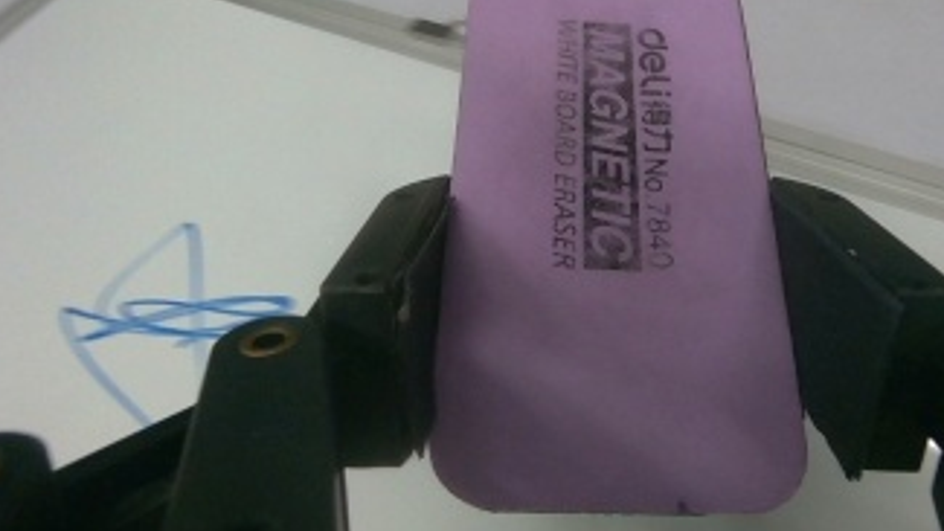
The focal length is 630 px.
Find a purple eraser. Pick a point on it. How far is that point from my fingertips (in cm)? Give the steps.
Where the fingertips would meet: at (595, 230), depth ~ 11.2 cm
Purple eraser: at (617, 390), depth ~ 7.8 cm
Forward = object depth - fingertip depth = 7.8 - 11.2 = -3.4 cm
Right of the fingertips ~ 0.0 cm
Down from the fingertips ~ 1.8 cm
Straight-line distance = sqrt(forward**2 + right**2 + down**2) = sqrt((-3.4)**2 + 0.0**2 + 1.8**2) = 3.8 cm
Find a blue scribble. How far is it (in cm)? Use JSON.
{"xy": [172, 317], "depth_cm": 19.8}
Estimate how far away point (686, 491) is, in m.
0.076
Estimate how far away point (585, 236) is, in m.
0.081
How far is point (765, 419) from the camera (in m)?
0.077
